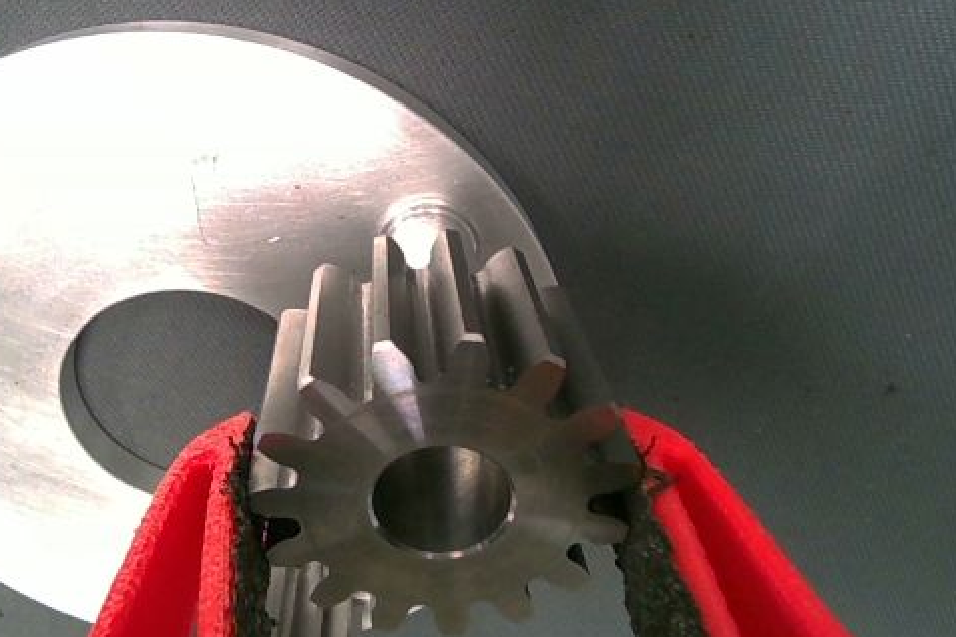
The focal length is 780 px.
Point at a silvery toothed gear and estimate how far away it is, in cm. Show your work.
Location: (436, 489)
Opposite edges: (342, 270), (502, 612)
Apparent size = sqrt((502 - 342)^2 + (612 - 270)^2) = 378 px
Actual size: about 4.4 cm
Distance = focal length * actual size / apparent size = 780 * 4.4 / 378 = 9.1 cm
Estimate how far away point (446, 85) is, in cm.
11.9
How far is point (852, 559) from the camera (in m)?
0.164
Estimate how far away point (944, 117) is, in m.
0.119
